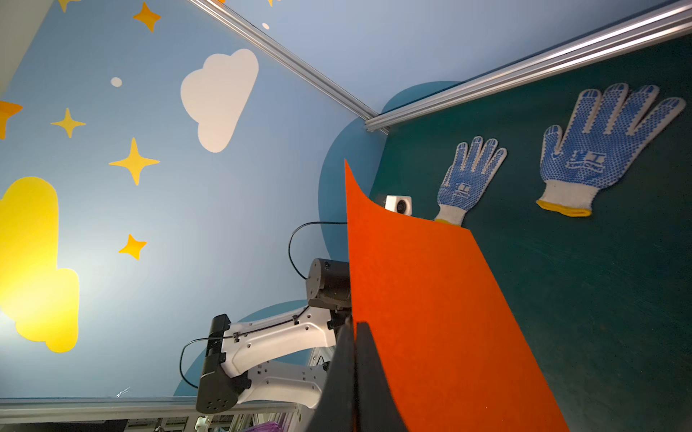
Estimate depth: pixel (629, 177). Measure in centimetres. 35.6
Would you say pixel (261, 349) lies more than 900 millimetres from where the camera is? No
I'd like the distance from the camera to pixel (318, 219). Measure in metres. 0.867
